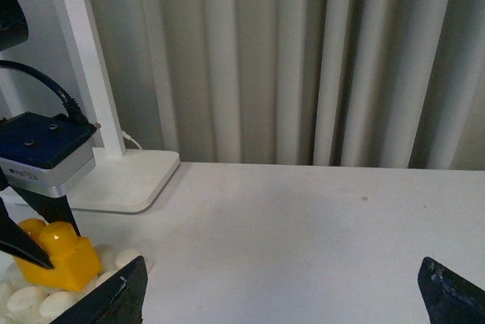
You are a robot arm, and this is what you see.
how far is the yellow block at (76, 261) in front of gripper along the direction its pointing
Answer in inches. 4.8 inches
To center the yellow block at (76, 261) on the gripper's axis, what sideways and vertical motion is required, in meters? left: 0.147 meters, down: 0.111 meters
